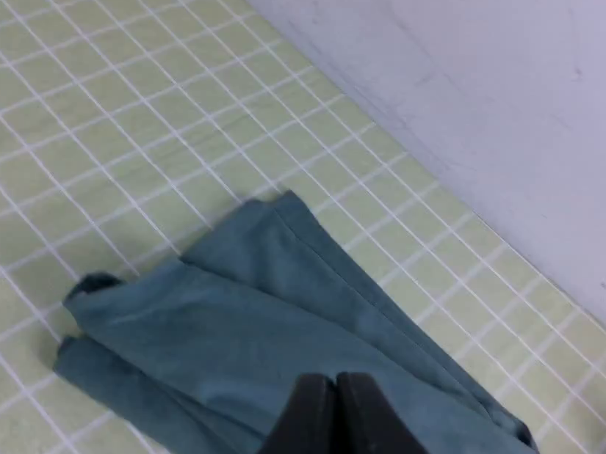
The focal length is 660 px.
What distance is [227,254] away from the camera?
557mm

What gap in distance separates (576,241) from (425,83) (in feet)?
0.685

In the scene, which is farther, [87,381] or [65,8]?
[65,8]

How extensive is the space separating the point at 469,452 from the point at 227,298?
8.37 inches

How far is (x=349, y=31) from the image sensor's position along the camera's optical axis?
0.692 metres

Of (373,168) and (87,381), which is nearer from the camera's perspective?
(87,381)

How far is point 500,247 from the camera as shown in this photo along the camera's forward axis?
26.16 inches

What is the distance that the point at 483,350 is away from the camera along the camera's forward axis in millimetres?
589

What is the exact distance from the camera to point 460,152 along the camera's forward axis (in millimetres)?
667

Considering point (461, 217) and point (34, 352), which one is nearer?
point (34, 352)

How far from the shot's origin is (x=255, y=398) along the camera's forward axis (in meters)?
0.446

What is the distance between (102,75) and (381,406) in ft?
2.022

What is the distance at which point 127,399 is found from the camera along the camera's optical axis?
1.551 ft

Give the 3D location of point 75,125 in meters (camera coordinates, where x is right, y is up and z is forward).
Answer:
(-0.206, 0.092, 0.612)

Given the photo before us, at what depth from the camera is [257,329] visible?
489 millimetres

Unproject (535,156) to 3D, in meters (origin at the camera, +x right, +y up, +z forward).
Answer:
(0.212, 0.064, 0.608)

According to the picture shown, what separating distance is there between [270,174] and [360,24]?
7.10 inches

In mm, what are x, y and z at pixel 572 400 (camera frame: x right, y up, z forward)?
(239, -154, 584)

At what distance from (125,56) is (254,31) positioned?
15.1 cm

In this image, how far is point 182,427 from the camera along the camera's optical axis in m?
0.467

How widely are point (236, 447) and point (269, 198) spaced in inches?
9.68
